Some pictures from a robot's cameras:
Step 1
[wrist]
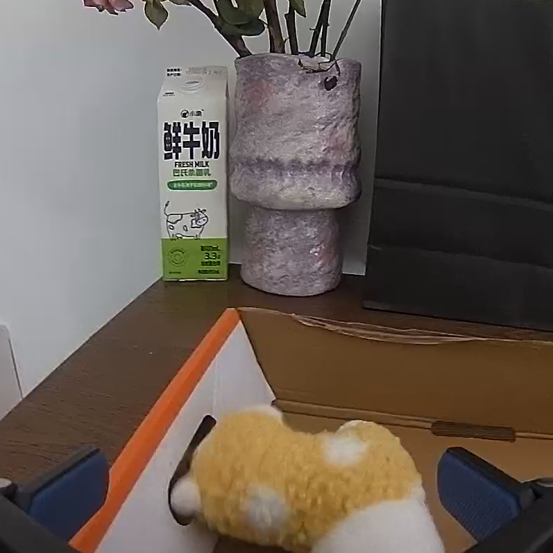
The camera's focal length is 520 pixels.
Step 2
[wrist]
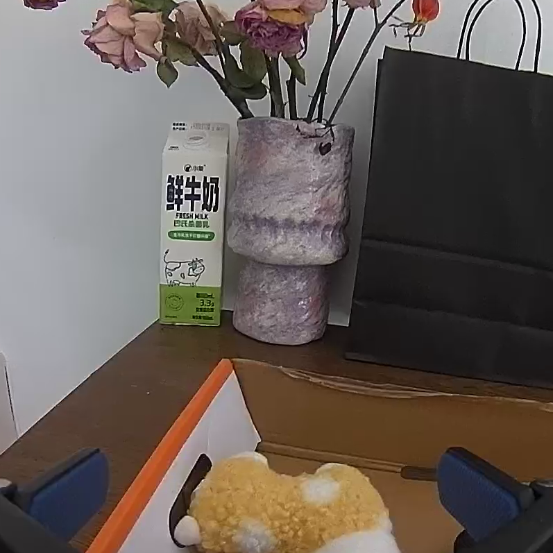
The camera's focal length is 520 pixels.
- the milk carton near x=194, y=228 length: 239 mm.
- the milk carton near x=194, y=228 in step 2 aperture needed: 72 mm.
